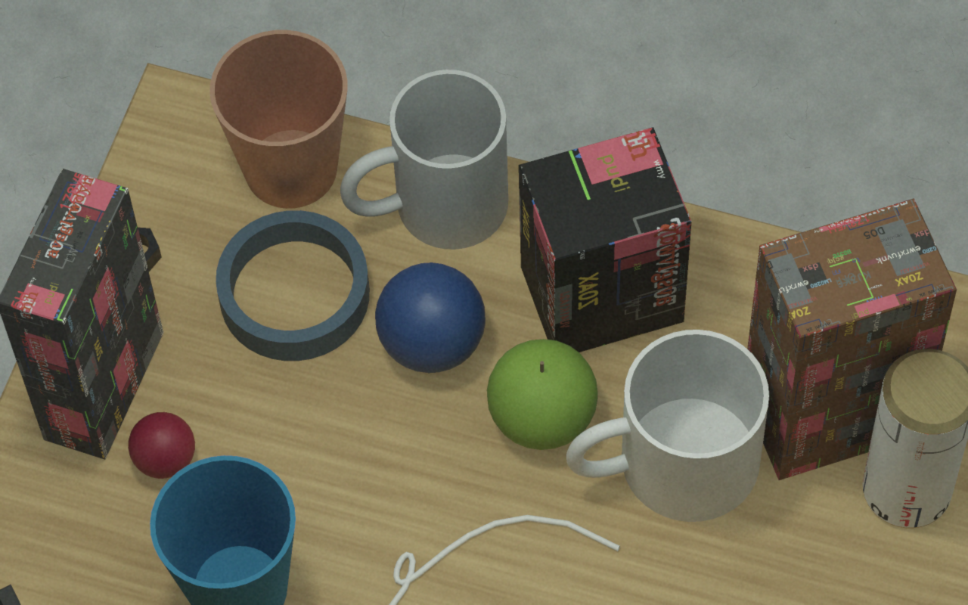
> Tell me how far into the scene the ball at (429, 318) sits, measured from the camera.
~1.76 metres
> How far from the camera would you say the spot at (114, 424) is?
~1.79 metres
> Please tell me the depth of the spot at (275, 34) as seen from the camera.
~1.83 metres
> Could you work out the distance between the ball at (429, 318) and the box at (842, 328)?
~0.27 metres
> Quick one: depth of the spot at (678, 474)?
~1.71 metres
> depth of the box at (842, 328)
~1.62 metres
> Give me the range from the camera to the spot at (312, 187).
~1.86 metres
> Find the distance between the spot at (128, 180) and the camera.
~1.89 metres
